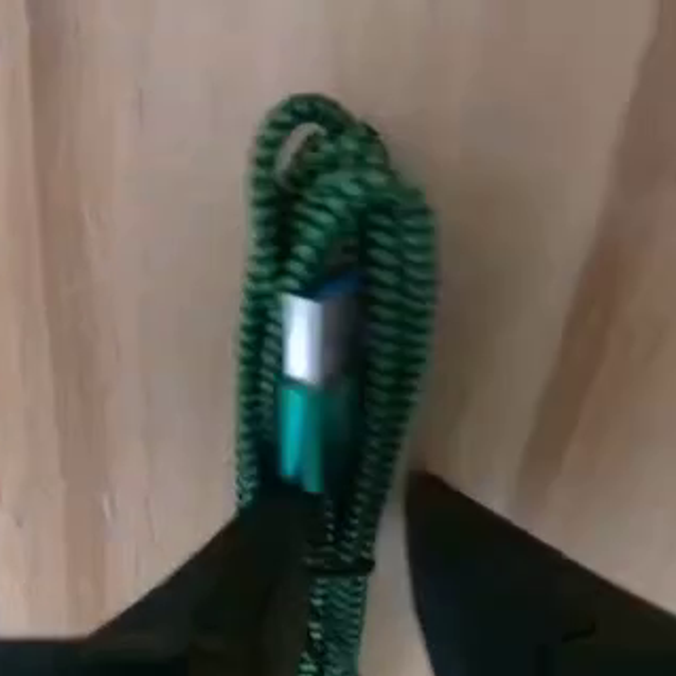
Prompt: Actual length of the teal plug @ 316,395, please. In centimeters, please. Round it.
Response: 3 centimeters

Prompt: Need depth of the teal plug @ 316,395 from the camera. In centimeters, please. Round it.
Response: 9 centimeters

